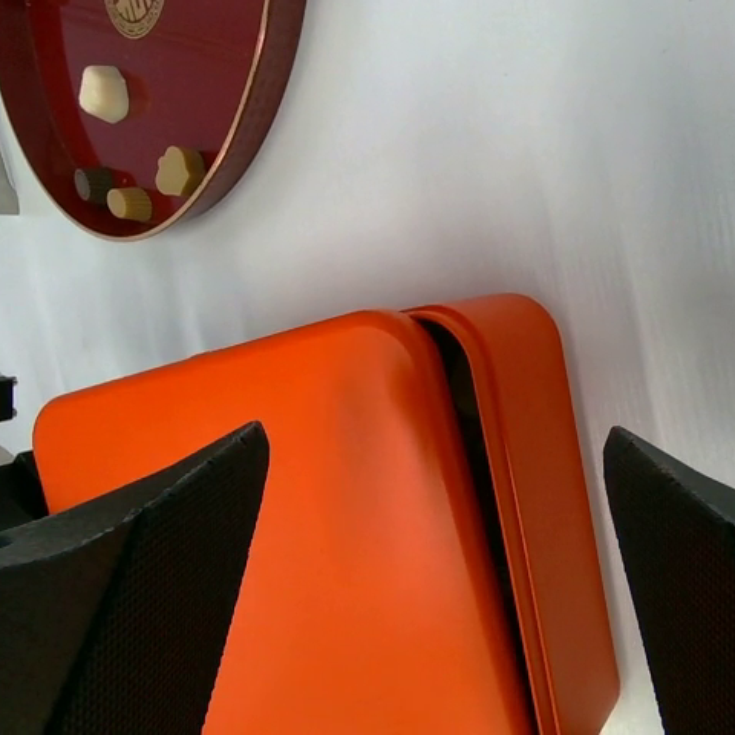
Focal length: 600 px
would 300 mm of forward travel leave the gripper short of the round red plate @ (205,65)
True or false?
False.

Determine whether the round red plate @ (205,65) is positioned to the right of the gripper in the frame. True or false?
False.

